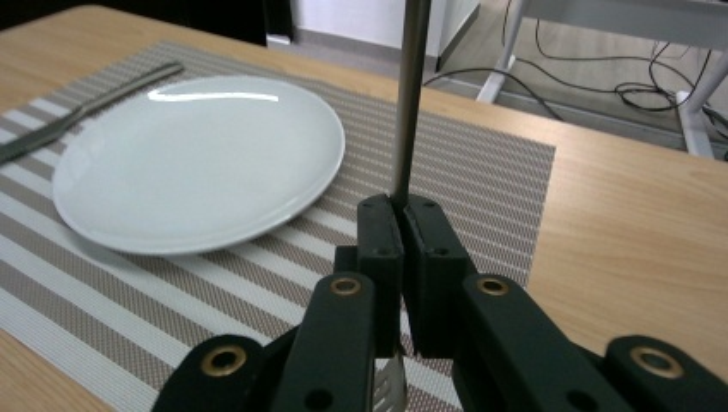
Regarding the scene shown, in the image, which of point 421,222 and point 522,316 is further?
point 421,222

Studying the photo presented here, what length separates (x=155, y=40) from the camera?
0.444 metres

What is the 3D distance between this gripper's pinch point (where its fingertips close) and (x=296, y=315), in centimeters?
11.3

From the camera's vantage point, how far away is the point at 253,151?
291 millimetres

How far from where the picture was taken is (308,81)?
1.237ft

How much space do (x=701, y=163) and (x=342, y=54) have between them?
5.679 feet

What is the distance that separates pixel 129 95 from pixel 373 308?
0.387 meters

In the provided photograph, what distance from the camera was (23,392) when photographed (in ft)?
0.571

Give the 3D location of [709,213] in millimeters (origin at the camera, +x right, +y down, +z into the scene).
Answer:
(243, 6, 260)

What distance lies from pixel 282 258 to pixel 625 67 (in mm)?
2091

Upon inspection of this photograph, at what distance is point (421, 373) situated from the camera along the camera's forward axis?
182 mm

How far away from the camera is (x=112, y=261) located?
0.224 m

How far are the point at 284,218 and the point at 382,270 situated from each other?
0.156m

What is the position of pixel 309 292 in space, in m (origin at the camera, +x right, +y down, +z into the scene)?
(-0.030, 0.050, 0.212)

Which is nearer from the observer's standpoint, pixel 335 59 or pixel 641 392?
pixel 641 392

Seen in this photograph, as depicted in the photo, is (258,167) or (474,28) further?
(474,28)

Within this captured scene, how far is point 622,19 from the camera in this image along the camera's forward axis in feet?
4.484

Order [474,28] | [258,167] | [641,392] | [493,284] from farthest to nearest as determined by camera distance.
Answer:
[474,28]
[258,167]
[493,284]
[641,392]

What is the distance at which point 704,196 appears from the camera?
27.1 centimetres

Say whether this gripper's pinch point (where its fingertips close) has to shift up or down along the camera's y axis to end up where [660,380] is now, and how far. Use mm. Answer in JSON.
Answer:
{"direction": "down", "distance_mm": 18}

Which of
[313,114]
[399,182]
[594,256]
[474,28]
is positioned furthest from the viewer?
[474,28]

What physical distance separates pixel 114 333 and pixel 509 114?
340mm

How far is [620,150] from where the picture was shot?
0.309 m

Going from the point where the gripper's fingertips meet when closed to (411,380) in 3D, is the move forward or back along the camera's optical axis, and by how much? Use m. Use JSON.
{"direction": "forward", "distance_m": 0.067}

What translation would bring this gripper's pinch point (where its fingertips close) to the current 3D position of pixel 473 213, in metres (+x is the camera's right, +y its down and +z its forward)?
(0.066, -0.001, 0.143)

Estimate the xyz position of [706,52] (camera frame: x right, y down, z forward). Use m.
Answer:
(1.696, -0.757, 1.837)

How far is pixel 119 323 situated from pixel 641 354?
0.226 metres
